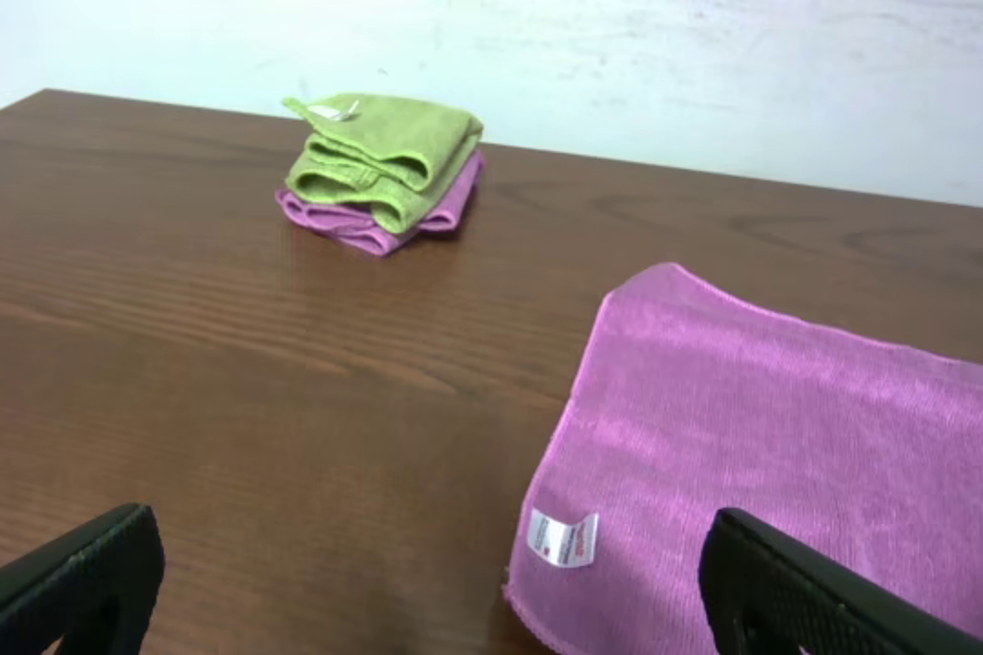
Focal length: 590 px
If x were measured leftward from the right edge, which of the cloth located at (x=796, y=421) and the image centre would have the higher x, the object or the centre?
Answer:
The centre.
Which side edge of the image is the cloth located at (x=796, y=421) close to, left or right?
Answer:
Right.
